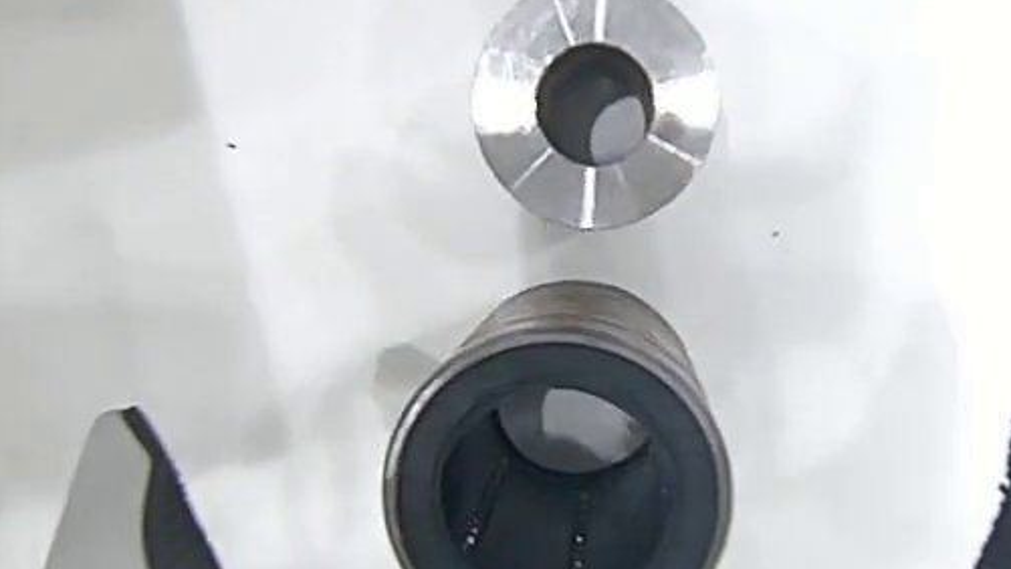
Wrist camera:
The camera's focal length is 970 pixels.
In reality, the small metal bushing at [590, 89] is 3.8 cm wide.
